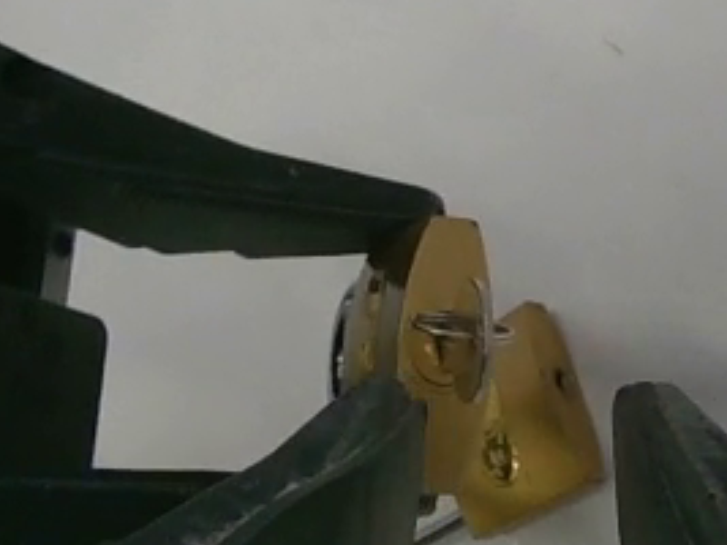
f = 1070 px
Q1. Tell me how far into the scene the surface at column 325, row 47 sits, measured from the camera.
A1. 42.2 centimetres

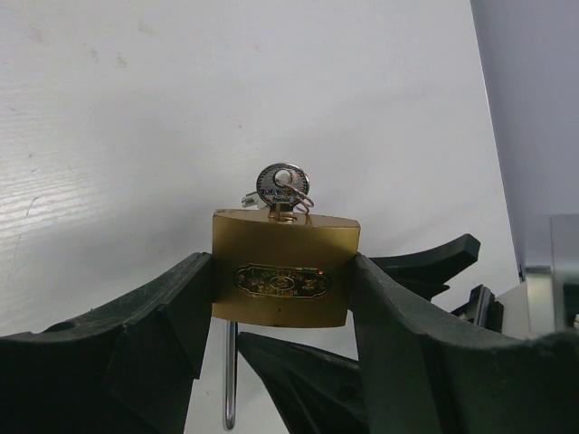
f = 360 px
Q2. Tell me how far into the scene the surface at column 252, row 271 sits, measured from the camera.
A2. 13.3 centimetres

